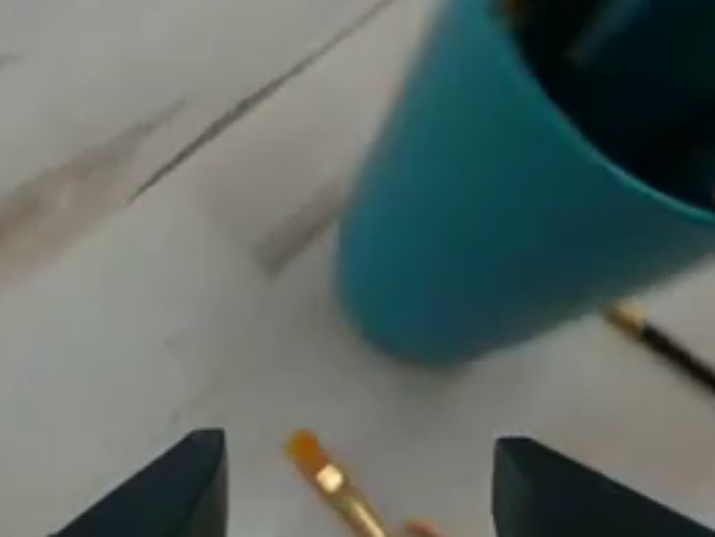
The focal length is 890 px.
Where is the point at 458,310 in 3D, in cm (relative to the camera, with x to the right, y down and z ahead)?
(2.3, 1.0, 21.1)

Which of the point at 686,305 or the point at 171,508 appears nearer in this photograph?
the point at 171,508

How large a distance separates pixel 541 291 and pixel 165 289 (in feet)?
0.35

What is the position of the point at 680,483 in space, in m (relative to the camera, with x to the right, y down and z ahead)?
(0.097, 0.065, 0.274)

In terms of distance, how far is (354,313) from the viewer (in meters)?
0.25

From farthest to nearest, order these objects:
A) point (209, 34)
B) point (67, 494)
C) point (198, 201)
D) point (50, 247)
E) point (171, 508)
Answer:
1. point (209, 34)
2. point (198, 201)
3. point (50, 247)
4. point (67, 494)
5. point (171, 508)

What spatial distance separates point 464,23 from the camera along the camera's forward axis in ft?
0.53

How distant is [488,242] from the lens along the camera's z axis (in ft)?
0.59

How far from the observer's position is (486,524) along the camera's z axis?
246 millimetres

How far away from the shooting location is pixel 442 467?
0.815 feet

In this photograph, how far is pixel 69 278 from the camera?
0.764 feet

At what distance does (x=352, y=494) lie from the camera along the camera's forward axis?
0.771 feet

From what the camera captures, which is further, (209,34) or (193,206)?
(209,34)

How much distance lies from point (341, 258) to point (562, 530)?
172 mm

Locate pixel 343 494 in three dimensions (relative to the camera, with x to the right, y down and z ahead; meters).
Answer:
(-0.004, 0.060, 0.234)

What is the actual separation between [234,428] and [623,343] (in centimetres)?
13.0

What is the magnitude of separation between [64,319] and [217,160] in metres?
0.07

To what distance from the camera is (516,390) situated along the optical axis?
267mm

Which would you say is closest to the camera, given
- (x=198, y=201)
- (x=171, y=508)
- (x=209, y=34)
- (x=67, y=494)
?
(x=171, y=508)

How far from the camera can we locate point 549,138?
0.15 meters

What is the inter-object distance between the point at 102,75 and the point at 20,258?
65 mm

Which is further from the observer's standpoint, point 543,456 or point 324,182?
point 324,182

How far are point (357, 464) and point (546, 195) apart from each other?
11.0 centimetres
